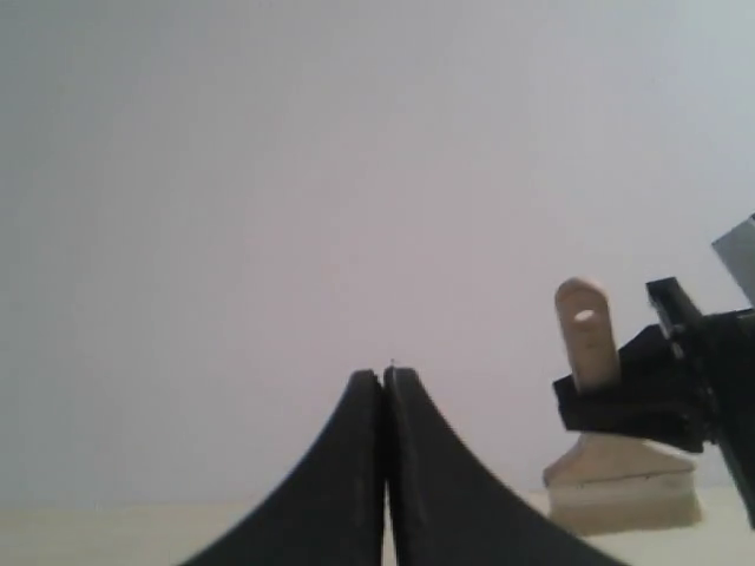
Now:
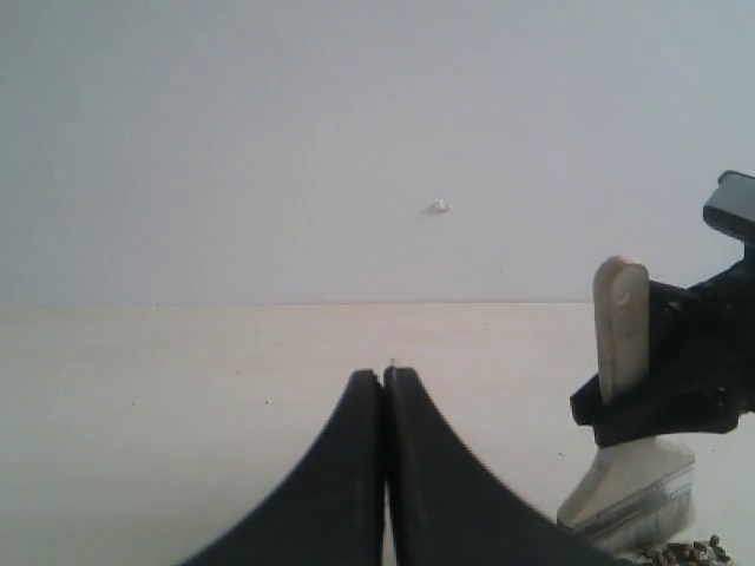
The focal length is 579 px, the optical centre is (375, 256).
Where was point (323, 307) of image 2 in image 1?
hidden
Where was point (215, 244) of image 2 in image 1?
[164, 447]
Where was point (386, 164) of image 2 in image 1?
[342, 362]
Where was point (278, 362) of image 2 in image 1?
out of view
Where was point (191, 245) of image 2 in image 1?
[139, 449]
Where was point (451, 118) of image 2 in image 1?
[404, 319]
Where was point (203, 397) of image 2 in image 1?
out of view
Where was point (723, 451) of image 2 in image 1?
out of view
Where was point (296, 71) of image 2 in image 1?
[259, 277]
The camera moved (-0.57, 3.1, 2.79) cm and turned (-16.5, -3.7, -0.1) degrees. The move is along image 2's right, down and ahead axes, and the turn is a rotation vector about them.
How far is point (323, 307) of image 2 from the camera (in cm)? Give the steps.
Same point in image 1: hidden, so can't triangulate
Depth ≈ 70.6 cm
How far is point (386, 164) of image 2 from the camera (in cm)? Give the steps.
Same point in image 1: (342, 362)
Lens distortion: small
With the camera's turn undone = (342, 362) rotated by (16.5, 3.7, 0.1) degrees = (380, 194)
Parallax in y = 194 − 164 = 30 px
Pixels from centre = 194 − 256 = -62 px
Depth = (focal length × move down − pixels from centre × move ahead) ÷ parallax = (579 × 3.1 − (-62) × 2.79) ÷ 30 = (1794.9 − (-172.98)) ÷ 30 = 1967.88 ÷ 30 = 65.6 cm
